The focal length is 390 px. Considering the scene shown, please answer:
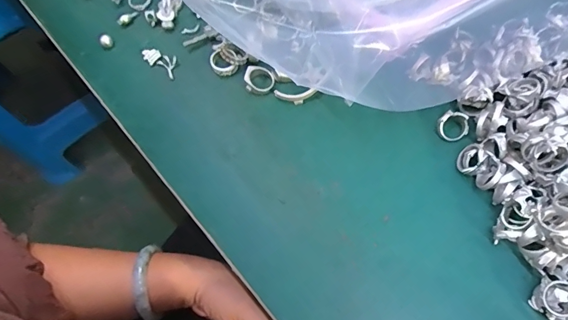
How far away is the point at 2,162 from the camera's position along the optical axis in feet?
3.433

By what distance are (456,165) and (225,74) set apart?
0.679ft

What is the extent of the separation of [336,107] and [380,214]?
97mm

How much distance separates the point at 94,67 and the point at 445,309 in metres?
0.341

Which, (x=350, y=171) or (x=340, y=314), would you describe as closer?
(x=340, y=314)

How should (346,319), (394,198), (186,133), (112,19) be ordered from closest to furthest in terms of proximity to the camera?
(346,319) < (394,198) < (186,133) < (112,19)

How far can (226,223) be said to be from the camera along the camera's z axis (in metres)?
0.293

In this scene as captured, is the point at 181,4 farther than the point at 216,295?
Yes

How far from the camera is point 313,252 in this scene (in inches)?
11.15

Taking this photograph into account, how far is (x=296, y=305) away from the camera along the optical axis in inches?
10.56

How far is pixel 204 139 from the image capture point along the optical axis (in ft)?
1.055

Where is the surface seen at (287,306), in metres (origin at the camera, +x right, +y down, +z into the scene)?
(0.004, 0.104, 0.269)

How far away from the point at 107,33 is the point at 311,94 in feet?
0.597

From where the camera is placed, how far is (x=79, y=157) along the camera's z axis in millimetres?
1037

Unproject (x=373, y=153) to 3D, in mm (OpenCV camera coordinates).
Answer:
(73, -5, 306)

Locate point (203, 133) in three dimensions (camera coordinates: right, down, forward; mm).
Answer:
(-62, -20, 324)

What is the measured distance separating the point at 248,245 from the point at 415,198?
13.2 centimetres

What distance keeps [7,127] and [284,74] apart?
2.617 ft

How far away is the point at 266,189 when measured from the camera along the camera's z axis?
0.298m

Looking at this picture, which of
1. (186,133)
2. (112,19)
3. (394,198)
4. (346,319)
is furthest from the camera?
(112,19)

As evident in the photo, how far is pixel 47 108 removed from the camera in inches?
47.02

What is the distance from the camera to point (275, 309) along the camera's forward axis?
0.268 meters

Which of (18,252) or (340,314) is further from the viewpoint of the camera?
(18,252)
